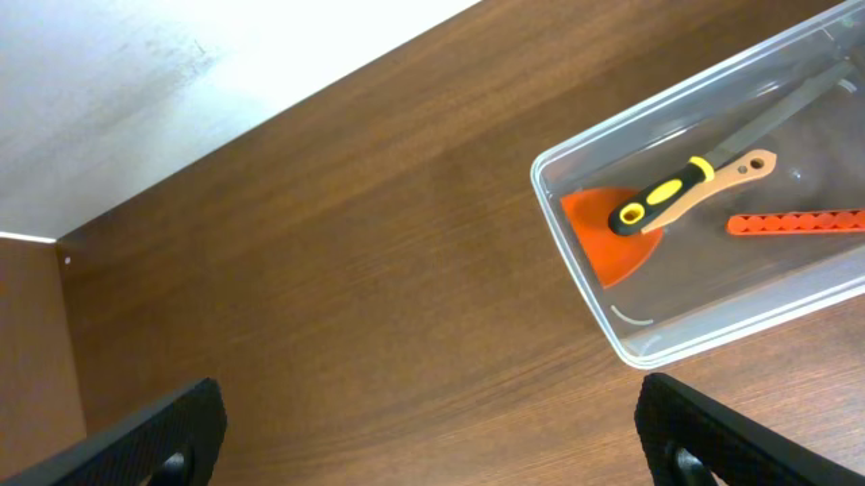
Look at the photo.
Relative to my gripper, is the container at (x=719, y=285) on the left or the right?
right
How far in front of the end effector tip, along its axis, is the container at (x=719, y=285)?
about 27.1 cm
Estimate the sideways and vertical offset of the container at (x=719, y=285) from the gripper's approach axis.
26.2 cm to the right, 13.8 cm down
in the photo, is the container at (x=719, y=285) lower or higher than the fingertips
higher
